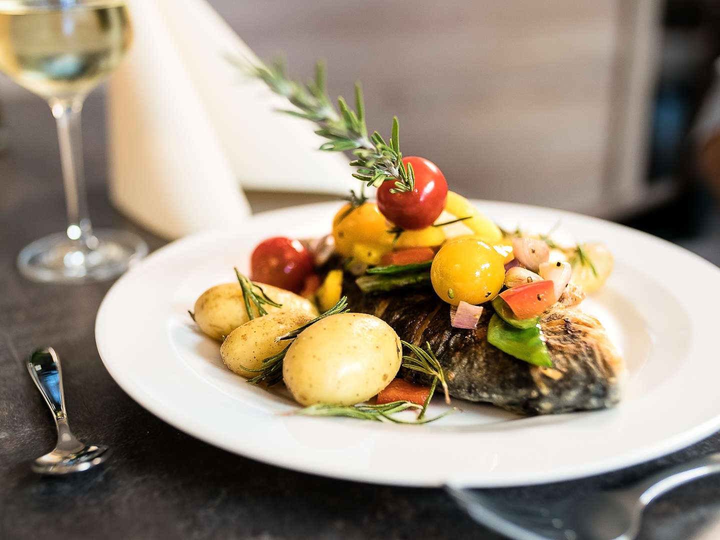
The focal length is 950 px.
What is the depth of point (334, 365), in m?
0.336
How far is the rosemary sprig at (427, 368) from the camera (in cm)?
35.9
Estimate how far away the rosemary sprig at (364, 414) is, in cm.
33.0
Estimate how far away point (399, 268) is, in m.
0.397
